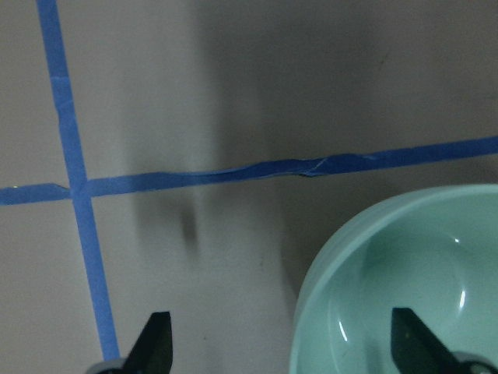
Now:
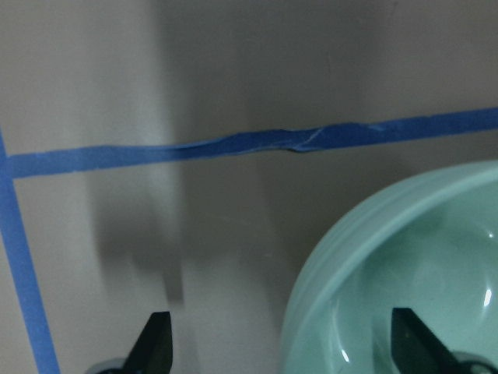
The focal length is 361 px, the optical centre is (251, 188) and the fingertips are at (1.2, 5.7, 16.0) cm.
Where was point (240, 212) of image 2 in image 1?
[262, 223]
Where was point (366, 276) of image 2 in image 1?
[363, 276]
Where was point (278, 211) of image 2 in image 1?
[291, 222]
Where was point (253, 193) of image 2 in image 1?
[272, 208]
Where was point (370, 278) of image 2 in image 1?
[364, 277]
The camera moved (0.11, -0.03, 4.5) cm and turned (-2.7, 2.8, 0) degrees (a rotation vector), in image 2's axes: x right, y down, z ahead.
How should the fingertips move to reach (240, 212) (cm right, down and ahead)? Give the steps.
Same point in image 1: (262, 223)
Lens distortion: small
With the camera's turn undone = (262, 223) rotated by (2.7, -2.8, 0) degrees = (244, 206)
Shift in y = 206 - 212 = -6 px, too small to triangulate
Depth by eye ≈ 16.2 cm
Right of the camera = (x - centre x) · depth / focal length = (240 - 251) · 16.2 / 361 = -0.5 cm
Down from the camera = (y - centre y) · depth / focal length = (212 - 188) · 16.2 / 361 = 1.1 cm
Offset = (right, down, depth) - fingertips = (-0.5, 1.1, 16.2) - (1.2, 5.7, 16.0) = (-1.7, -4.6, 0.2) cm
Between the fingers? no
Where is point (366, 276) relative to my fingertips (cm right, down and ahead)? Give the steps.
Same point in image 1: (363, 276)
Lens distortion: small
With the camera's turn undone = (363, 276) rotated by (2.7, -2.8, 0) degrees = (343, 257)
Shift in x = 343 - 366 = -23 px
Pixels from centre = 343 - 251 = 92 px
Depth = (focal length · move right - pixels from centre · move ahead) / shift = (361 · 0.11 - 92 · 4.5) / (-23) = (39.71 - 414) / (-23) = -374.29 / (-23) = 16.3 cm
Right of the camera = (x - centre x) · depth / focal length = (366 - 251) · 16.3 / 361 = 5.2 cm
Down from the camera = (y - centre y) · depth / focal length = (276 - 188) · 16.3 / 361 = 4.0 cm
Offset = (right, down, depth) - fingertips = (5.2, 4.0, 16.3) - (1.2, 5.7, 16.0) = (4.0, -1.7, 0.3) cm
Between the fingers? maybe
